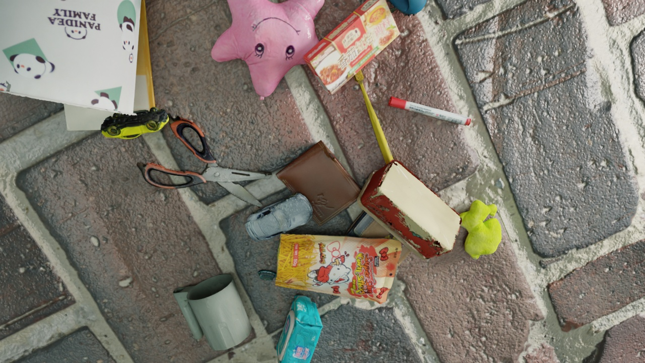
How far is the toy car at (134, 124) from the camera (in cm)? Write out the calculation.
Edges: (100, 129), (169, 118)
Physical size across the view ≈ 11.1 cm
Apparent size = √((169 - 100)² + (129 - 118)²) = 70 px
Focal length ≈ 460 px
Depth = focal length · physical size / apparent size = 460 · 11.1 / 70 = 72.9 cm
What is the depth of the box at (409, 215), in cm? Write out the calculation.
Edges: (370, 175), (453, 248)
Physical size across the view ≈ 18.5 cm
Apparent size = √((453 - 370)² + (248 - 175)²) = 111 px
Depth = focal length · physical size / apparent size = 460 · 18.5 / 111 = 76.7 cm
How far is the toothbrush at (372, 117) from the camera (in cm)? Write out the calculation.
Edges: (357, 73), (389, 162)
Physical size across the view ≈ 16.1 cm
Apparent size = √((389 - 357)² + (162 - 73)²) = 95 px
Depth = focal length · physical size / apparent size = 460 · 16.1 / 95 = 78.0 cm
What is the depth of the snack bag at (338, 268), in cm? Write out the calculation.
Edges: (277, 256), (395, 272)
Physical size across the view ≈ 20.6 cm
Apparent size = √((395 - 277)² + (272 - 256)²) = 119 px
Depth = focal length · physical size / apparent size = 460 · 20.6 / 119 = 79.6 cm
